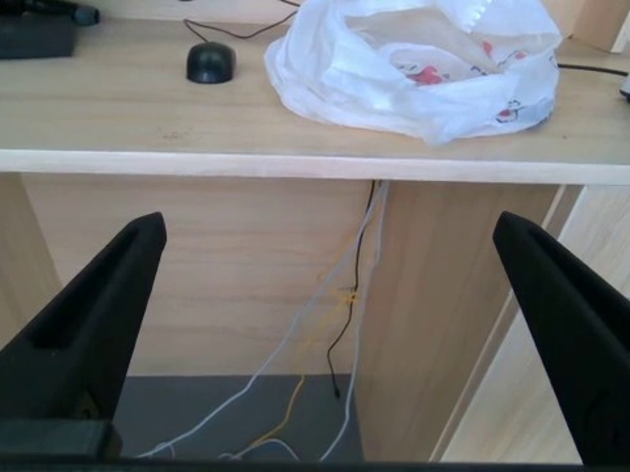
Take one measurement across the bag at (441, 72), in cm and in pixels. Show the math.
True span ~ 27.4 cm
Opposite edges: (268, 72), (558, 72)
Apparent span = 558 - 268 = 290 px
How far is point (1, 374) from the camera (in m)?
0.07
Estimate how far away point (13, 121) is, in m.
0.35
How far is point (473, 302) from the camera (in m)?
0.51
